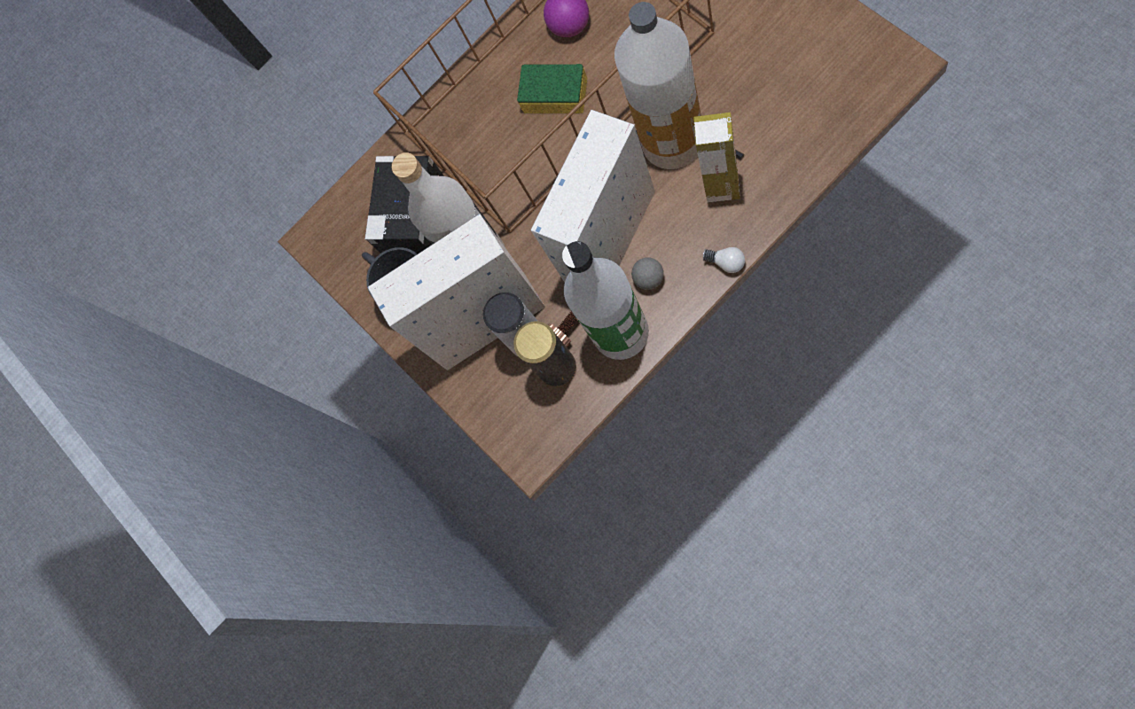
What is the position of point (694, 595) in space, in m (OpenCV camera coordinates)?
(0.256, 0.485, 2.094)

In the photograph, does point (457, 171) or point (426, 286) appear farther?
point (457, 171)

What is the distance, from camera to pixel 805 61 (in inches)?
56.39

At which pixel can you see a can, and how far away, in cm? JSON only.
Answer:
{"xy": [506, 317], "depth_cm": 128.2}

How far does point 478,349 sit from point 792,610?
3.241 ft

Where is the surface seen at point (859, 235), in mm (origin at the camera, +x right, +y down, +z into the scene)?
(622, -254, 2213)

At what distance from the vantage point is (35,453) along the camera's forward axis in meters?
2.493

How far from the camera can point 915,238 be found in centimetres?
218.7

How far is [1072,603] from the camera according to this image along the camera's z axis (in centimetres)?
194.9

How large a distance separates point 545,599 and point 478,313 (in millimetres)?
1007

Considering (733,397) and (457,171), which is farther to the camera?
(733,397)

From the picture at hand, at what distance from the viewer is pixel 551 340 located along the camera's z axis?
1.262 m

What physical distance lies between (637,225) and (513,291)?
21.3 cm

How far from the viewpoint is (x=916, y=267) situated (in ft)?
7.123

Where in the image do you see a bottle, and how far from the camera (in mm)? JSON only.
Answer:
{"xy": [604, 303], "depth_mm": 1183}

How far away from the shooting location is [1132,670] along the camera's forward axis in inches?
74.82

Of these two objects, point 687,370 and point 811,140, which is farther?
point 687,370

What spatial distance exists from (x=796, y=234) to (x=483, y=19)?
946 mm

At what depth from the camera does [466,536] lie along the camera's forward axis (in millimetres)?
2160
